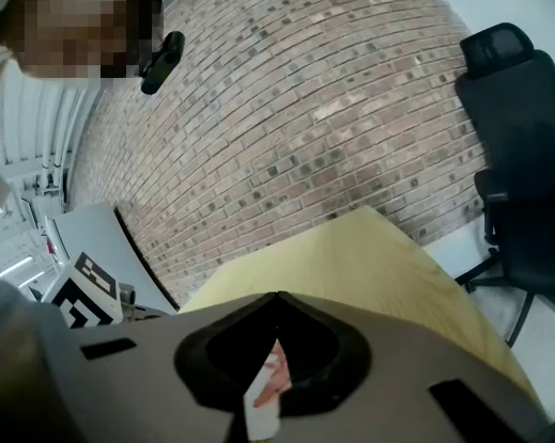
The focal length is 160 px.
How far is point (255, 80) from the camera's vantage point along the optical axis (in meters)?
0.536

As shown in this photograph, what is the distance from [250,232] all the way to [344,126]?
0.637 m

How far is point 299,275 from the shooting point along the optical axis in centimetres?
31.7

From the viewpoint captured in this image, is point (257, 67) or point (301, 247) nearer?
point (301, 247)

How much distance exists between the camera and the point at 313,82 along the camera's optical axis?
1.628 ft

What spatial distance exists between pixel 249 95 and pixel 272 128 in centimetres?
18.5

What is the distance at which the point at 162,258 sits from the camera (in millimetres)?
1078

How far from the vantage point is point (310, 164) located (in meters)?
0.622

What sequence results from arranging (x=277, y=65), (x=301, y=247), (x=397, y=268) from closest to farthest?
(x=397, y=268) → (x=301, y=247) → (x=277, y=65)

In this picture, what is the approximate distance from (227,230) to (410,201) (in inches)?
34.77

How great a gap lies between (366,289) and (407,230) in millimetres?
625

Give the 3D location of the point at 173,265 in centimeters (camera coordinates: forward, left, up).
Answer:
(106.1, 77.0, -33.5)

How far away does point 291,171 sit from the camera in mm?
649

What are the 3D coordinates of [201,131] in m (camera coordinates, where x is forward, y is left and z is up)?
(0.670, 0.372, 0.434)

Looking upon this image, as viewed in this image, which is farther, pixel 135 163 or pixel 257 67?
pixel 135 163

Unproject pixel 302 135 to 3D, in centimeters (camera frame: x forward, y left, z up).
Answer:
(58.7, -9.9, 34.7)

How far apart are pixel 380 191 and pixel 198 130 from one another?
34.67 inches

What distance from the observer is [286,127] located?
0.590 meters

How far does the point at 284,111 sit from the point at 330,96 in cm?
19.3

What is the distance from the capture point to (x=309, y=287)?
26.7cm

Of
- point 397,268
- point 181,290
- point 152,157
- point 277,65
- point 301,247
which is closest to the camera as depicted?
point 397,268

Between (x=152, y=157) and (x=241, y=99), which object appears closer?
(x=241, y=99)

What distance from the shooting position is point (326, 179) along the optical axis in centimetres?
62.9
